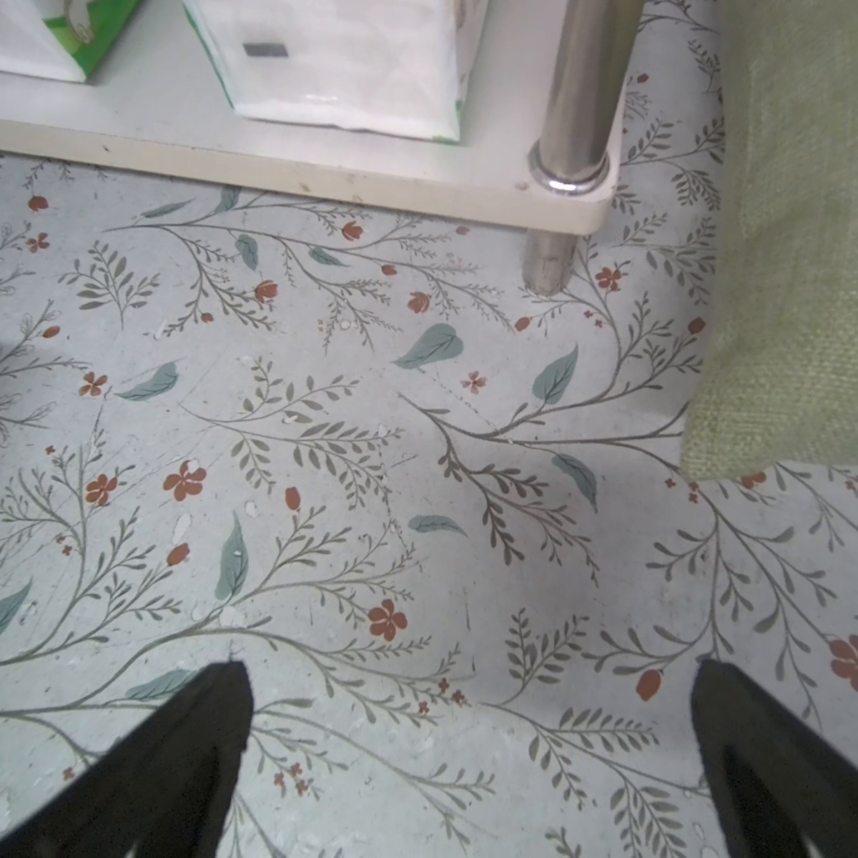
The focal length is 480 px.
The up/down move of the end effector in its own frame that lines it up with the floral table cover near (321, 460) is 2.2 centimeters down.
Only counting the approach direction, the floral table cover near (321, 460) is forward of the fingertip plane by 12.2 centimeters.
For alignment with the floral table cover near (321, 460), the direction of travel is left.
